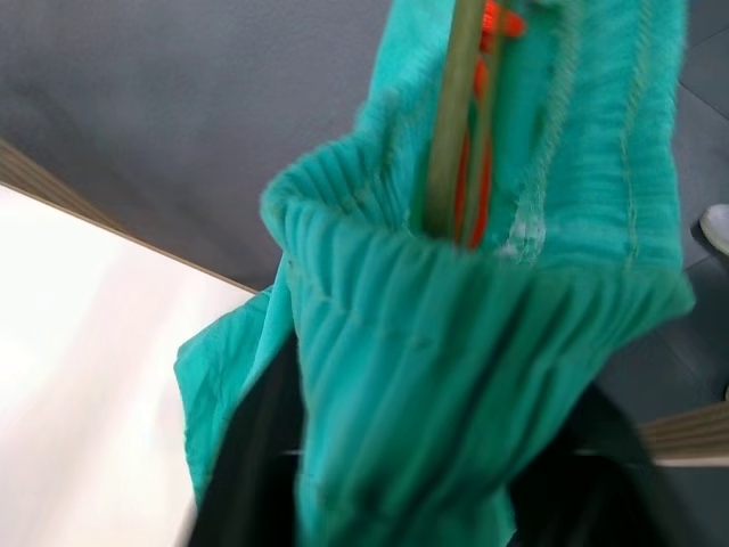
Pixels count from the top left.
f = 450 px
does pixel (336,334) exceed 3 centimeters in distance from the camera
Yes
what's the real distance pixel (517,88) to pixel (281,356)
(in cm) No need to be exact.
9 centimeters
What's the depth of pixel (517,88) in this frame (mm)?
117 millimeters
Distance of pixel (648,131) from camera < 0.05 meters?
No
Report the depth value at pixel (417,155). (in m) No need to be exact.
0.10 meters
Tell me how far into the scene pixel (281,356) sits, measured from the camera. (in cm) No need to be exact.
7 centimeters
